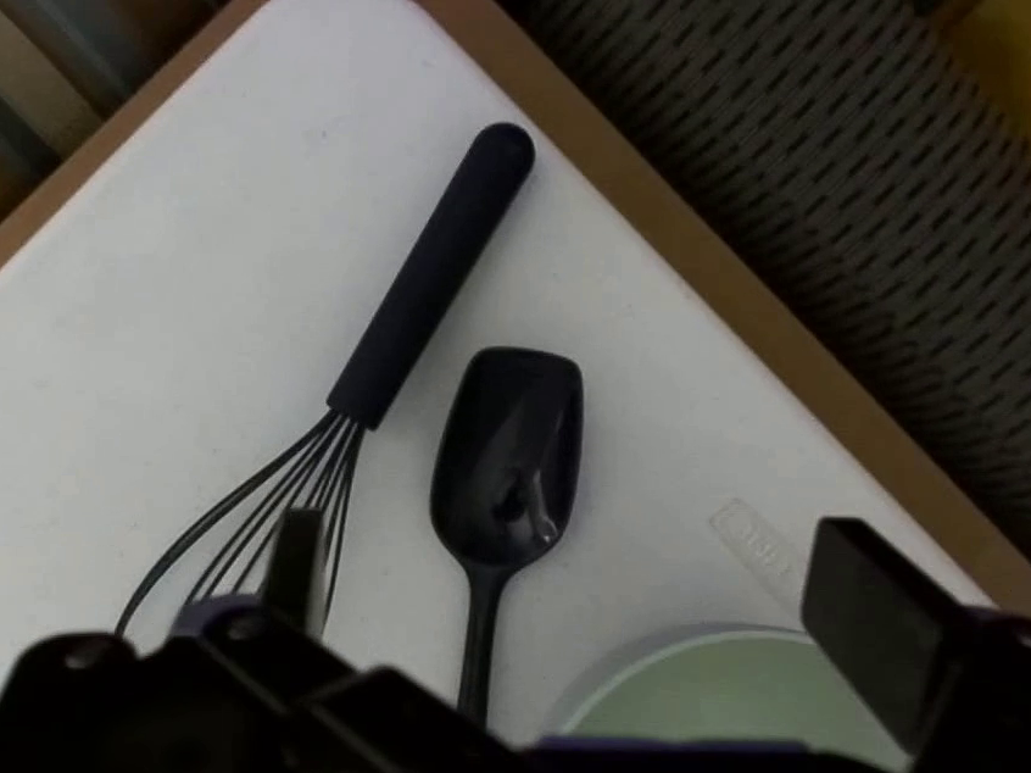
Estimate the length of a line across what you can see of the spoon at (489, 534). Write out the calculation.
True span ≈ 4.3 cm
Edges: (434, 524), (552, 546)
Apparent span = √((552 - 434)² + (546 - 524)²) = 120 px
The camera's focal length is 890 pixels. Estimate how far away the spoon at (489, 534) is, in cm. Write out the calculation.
Depth = focal length · true span / apparent span = 890 · 4.3 / 120 = 31.9 cm
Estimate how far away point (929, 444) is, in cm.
45.7
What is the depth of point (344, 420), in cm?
32.8
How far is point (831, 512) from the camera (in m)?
0.356
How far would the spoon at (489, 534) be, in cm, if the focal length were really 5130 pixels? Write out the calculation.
Depth = focal length · true span / apparent span = 5130 · 4.3 / 120 = 183.8 cm
